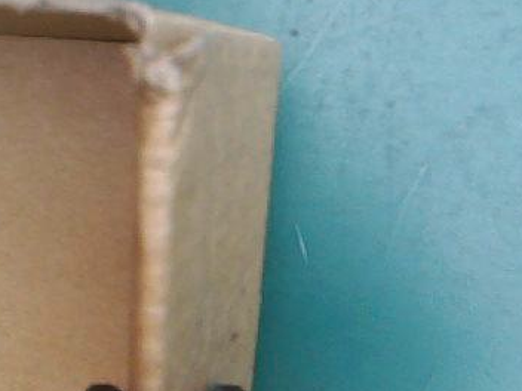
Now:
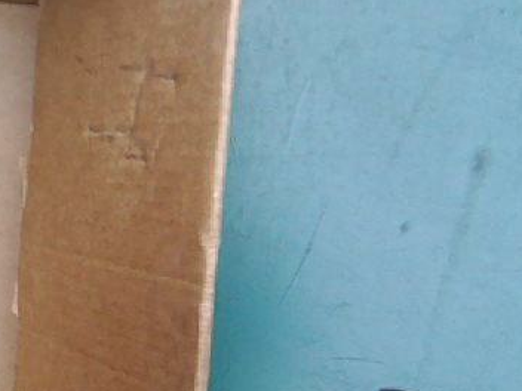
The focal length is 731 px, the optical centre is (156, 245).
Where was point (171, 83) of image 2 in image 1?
moved
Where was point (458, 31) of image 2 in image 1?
out of view
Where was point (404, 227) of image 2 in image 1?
out of view
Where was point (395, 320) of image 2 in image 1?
out of view
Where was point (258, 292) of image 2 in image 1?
out of view
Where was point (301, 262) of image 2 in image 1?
out of view
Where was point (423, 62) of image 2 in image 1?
out of view
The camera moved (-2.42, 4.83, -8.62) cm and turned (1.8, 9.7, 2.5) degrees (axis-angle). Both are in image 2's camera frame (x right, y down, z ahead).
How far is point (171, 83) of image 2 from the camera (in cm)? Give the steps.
Same point in image 1: it moved, so can't triangulate
Depth by eye ≈ 19.5 cm
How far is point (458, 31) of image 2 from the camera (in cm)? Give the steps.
Same point in image 1: out of view, so can't triangulate
Depth by eye ≈ 28.3 cm
